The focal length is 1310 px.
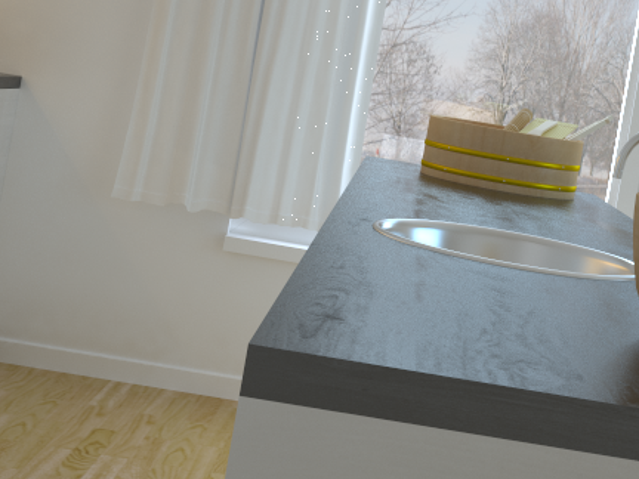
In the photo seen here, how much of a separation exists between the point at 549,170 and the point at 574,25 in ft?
5.22

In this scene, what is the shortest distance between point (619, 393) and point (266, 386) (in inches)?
10.8

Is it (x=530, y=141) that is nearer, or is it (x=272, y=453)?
(x=272, y=453)

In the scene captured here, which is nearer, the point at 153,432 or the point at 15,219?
the point at 153,432

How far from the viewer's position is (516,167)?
9.62ft

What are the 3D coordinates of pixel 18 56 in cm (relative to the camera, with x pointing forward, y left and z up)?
(445, 100, 61)

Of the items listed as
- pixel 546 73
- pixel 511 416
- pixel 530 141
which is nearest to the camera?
pixel 511 416

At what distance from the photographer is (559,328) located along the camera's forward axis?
1.28 metres

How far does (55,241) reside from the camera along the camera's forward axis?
4521 millimetres

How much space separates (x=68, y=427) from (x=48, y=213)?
0.85 metres

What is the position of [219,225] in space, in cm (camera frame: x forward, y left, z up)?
(448, 33, 5)

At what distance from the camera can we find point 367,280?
1394mm

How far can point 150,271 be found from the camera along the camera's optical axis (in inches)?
178

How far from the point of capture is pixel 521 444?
3.30ft

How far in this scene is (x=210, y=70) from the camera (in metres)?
4.32

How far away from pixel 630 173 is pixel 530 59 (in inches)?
20.6

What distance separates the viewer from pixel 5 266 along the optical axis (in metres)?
4.55

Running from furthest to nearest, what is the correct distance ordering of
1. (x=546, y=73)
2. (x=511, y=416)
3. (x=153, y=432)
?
(x=546, y=73)
(x=153, y=432)
(x=511, y=416)

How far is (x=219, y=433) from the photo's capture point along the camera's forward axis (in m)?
4.13

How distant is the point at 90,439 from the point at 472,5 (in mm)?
1862

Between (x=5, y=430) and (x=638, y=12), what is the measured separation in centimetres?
241

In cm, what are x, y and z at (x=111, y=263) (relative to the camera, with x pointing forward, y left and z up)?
(452, 69, -7)

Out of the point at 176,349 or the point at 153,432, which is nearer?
the point at 153,432
